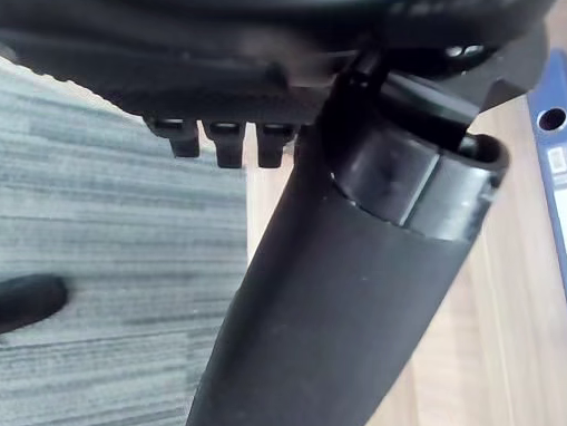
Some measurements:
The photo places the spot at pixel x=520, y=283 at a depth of 29.1 cm.
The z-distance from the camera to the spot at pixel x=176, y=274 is 59.5 cm.
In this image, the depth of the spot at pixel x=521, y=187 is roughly 32.5 cm.
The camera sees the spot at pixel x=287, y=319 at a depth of 5.5 cm.
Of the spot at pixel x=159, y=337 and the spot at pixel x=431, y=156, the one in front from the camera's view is the spot at pixel x=431, y=156.
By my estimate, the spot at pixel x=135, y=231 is 57.7 cm from the camera.
